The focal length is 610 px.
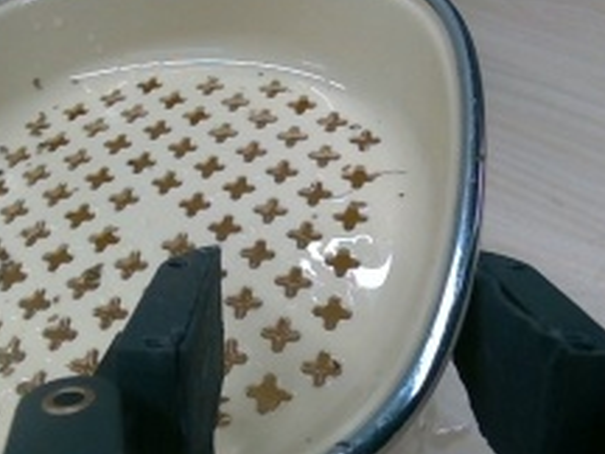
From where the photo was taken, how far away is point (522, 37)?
0.34 m

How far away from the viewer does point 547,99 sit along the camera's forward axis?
308 millimetres

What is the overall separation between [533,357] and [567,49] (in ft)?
0.99

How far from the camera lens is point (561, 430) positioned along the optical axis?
0.07 m

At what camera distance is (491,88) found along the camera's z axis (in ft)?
1.05

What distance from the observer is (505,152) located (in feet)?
0.95

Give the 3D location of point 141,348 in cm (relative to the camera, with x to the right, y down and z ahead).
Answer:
(-1.9, 1.4, 7.1)

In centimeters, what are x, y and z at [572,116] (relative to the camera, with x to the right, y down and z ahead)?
(13.1, -5.3, 30.0)

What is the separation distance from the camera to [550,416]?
0.235ft

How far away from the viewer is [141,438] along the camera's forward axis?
7.2 centimetres

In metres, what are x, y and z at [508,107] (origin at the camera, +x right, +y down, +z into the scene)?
(0.102, -0.059, 0.308)

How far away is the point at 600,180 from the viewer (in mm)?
271

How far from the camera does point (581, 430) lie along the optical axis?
0.235 ft

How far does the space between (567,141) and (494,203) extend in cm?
5.3
